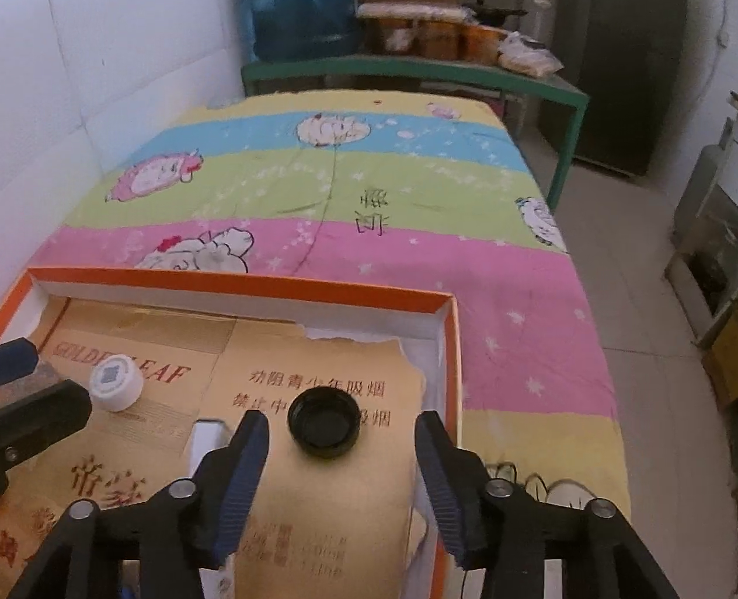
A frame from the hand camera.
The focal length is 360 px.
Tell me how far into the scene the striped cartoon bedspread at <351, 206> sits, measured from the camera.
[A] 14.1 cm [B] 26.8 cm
[B] 26.8 cm
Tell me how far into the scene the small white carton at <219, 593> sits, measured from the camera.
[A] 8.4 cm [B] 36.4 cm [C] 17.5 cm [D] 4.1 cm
[A] 8.4 cm
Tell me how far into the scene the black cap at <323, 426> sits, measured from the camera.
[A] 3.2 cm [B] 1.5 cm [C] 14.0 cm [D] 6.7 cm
[C] 14.0 cm
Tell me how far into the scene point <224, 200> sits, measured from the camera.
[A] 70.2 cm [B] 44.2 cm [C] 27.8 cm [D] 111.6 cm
[C] 27.8 cm
